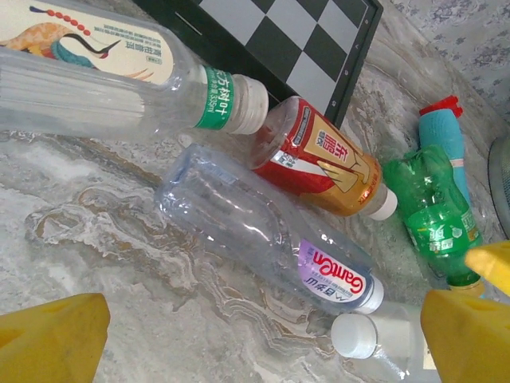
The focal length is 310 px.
<question>to reach the purple label at column 328, row 278 do the jaws go right?
A: No
B: Yes</question>
<answer>B: Yes</answer>
<question>From fingertips to the green label at column 215, row 117, what's the distance?
A: 7 cm
B: 14 cm</question>
<answer>B: 14 cm</answer>
<question>lateral/vertical alignment correction for the white cap at column 353, row 330
A: 7 cm to the right, 11 cm down
B: 7 cm to the right, 11 cm up
C: 7 cm to the left, 11 cm down
D: 7 cm to the left, 11 cm up</question>
<answer>A: 7 cm to the right, 11 cm down</answer>
<question>how far to the green bottle from the fingertips
A: 8 cm
B: 49 cm
C: 26 cm
D: 14 cm</question>
<answer>C: 26 cm</answer>
<question>Tell me whether the jaws would still fall short of the white cap at column 353, row 330 once pushed 5 cm along their axis.
A: Yes
B: No</question>
<answer>A: Yes</answer>
<question>how far till the fingertips are even with the purple label at column 328, row 278
A: 18 cm
B: 9 cm</question>
<answer>B: 9 cm</answer>
